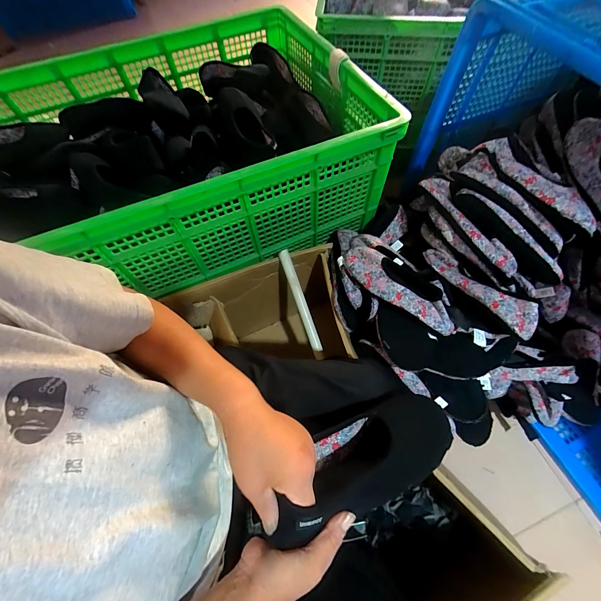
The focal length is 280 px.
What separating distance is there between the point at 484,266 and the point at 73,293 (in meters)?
0.673

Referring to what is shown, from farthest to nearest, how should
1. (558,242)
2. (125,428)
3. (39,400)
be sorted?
(558,242) → (125,428) → (39,400)

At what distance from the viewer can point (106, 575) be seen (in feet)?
0.692

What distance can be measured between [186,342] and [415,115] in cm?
108.8

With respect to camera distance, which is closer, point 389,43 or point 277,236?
point 277,236

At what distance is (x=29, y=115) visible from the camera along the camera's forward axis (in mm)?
780

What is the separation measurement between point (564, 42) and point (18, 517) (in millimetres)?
1167

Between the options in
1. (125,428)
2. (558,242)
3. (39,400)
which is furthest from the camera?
(558,242)

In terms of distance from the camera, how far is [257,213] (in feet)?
1.980

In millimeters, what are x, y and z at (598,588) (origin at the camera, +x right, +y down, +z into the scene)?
(654, 633, 622)

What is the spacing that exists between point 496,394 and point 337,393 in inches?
20.72

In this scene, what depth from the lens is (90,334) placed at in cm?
26.1

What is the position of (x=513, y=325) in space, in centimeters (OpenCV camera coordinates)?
(39.0, 4.5, 51.8)

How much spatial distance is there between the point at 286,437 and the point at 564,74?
3.622 ft

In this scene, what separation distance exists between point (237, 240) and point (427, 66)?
2.812 ft

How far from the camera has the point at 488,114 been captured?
0.760m

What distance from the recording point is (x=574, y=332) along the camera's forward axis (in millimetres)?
658

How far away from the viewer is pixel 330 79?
2.502ft

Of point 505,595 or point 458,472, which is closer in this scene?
point 505,595

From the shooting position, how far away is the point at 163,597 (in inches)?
10.42

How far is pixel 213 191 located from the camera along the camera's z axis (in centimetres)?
50.8

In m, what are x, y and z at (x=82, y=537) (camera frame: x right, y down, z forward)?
(-0.151, 0.164, 0.196)
